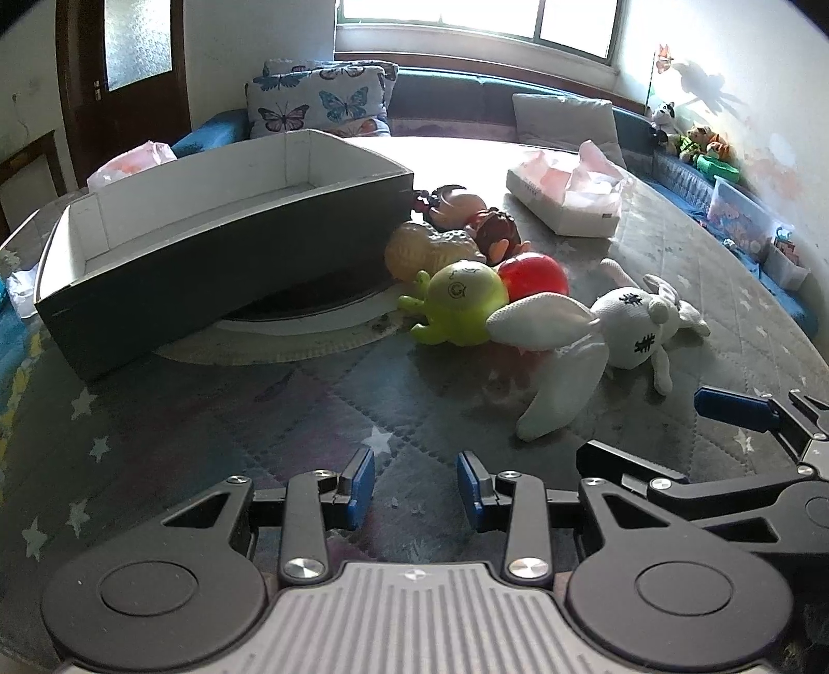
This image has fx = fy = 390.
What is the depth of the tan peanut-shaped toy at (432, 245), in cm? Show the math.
Physical span ≈ 6.3 cm
Opposite edges: (384, 259), (469, 235)
Span in the image = √((469 - 384)² + (259 - 235)²) = 88 px
Depth = focal length × physical span / span in the image = 390 × 6.3 / 88 = 27.9 cm
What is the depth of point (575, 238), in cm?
36.0
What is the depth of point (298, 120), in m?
1.323
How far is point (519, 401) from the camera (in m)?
0.213
